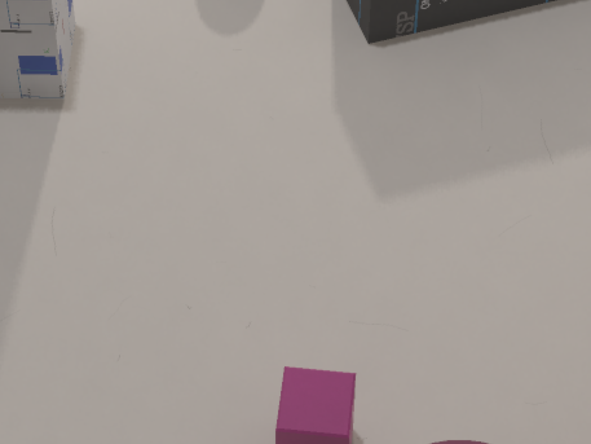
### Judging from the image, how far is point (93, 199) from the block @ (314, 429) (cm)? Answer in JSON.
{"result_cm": 22.7}

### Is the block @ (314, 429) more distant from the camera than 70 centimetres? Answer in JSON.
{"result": true}

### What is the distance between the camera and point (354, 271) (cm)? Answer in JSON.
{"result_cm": 98.9}

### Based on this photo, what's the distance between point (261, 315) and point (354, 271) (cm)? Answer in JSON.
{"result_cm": 5.9}

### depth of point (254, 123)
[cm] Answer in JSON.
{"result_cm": 105.9}

